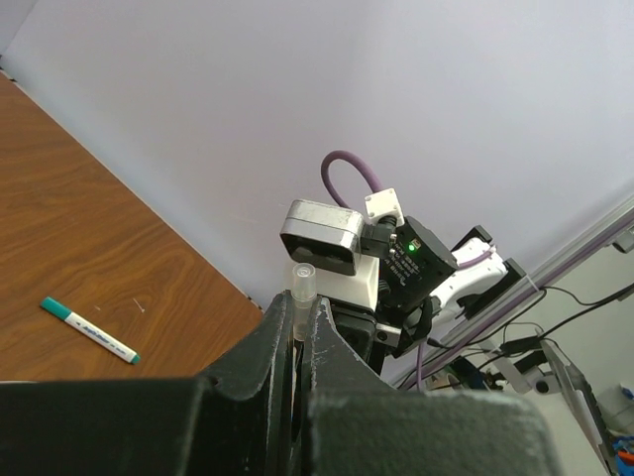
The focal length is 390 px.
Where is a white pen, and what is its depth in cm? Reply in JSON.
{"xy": [57, 309], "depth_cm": 42.7}
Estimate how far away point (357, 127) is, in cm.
72.3
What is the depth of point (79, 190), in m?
0.611
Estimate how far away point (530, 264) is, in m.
0.769
